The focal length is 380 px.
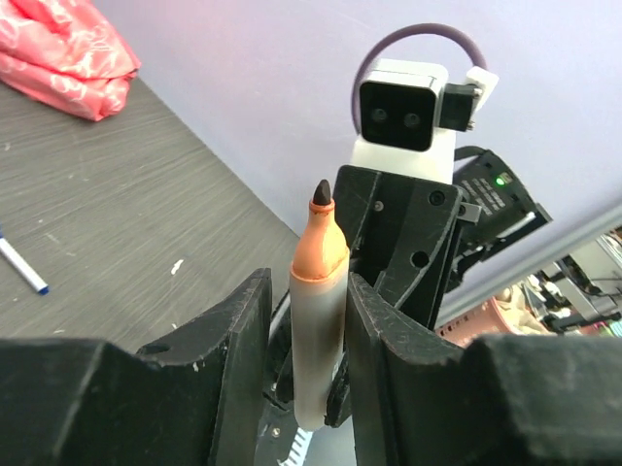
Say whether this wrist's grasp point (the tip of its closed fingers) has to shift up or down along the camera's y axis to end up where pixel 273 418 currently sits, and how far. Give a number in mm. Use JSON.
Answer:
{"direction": "down", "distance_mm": 216}

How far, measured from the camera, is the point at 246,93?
741mm

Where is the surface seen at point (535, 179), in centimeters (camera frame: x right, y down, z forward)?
(38.4, -9.5, 64.8)

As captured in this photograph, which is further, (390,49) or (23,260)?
(390,49)

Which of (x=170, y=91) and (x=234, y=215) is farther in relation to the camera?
(x=170, y=91)

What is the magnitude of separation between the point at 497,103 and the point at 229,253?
0.503 m

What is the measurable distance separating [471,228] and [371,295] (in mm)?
171

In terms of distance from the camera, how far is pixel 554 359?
1.34 inches

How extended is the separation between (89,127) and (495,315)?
827mm

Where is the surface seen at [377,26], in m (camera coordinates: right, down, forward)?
(0.110, -0.347, 0.630)

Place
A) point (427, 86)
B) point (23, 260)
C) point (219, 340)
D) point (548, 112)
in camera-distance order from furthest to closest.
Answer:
point (548, 112), point (23, 260), point (427, 86), point (219, 340)

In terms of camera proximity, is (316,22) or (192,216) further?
(316,22)

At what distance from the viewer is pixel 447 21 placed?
1.962 feet

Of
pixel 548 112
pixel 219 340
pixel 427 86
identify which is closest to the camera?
pixel 219 340

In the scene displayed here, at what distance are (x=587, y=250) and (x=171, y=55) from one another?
0.973m

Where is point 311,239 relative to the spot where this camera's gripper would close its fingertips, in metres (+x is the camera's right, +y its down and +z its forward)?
(0.002, -0.016, -0.039)

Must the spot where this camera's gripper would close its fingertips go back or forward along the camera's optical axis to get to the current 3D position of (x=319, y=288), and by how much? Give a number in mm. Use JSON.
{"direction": "back", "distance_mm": 36}

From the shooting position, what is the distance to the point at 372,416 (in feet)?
0.271

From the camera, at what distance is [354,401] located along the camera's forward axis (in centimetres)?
11.1

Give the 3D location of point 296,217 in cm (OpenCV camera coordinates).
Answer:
(-3.1, -3.6, 82.8)

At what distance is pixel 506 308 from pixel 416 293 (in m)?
0.747

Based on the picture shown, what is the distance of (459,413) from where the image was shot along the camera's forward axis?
1.77 inches

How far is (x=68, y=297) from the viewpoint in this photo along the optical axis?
40.2cm

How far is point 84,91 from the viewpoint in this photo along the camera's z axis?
1.720 ft

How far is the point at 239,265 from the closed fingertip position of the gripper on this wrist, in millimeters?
479

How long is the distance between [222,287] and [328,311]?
46.2 centimetres

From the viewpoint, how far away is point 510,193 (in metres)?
0.251
